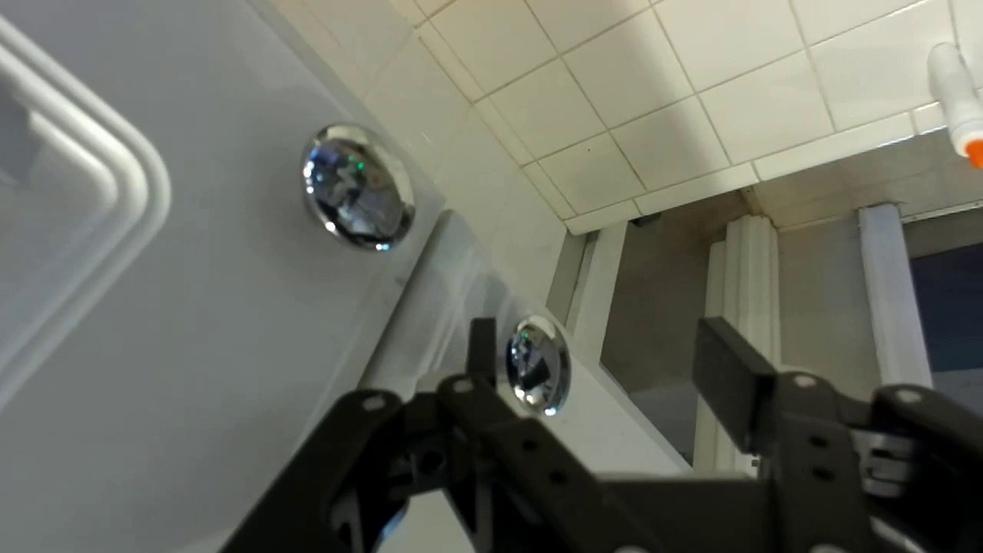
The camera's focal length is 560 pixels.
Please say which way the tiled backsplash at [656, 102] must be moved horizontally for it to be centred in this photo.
Left.
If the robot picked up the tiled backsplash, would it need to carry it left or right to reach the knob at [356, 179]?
Left.
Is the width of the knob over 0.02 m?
Yes.
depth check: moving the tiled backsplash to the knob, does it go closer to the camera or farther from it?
Closer.
